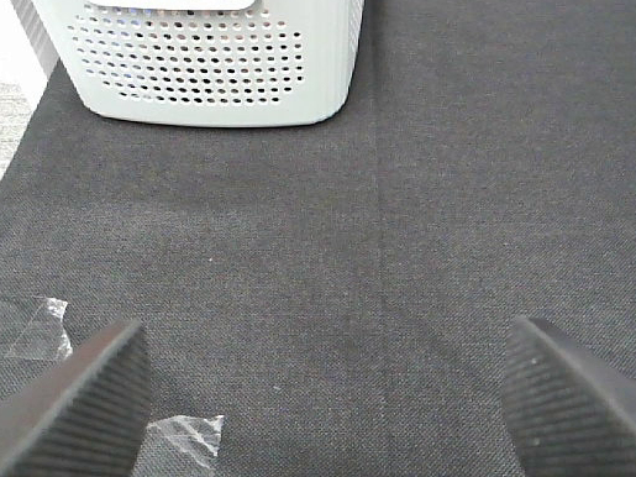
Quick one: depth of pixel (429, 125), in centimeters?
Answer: 50 centimeters.
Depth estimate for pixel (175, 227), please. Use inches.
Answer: 18 inches.
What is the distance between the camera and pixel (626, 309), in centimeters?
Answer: 40 centimeters.
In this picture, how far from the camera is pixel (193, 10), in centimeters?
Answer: 40 centimeters.
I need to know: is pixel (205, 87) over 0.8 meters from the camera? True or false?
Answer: False.
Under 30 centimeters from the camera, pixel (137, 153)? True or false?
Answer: False.
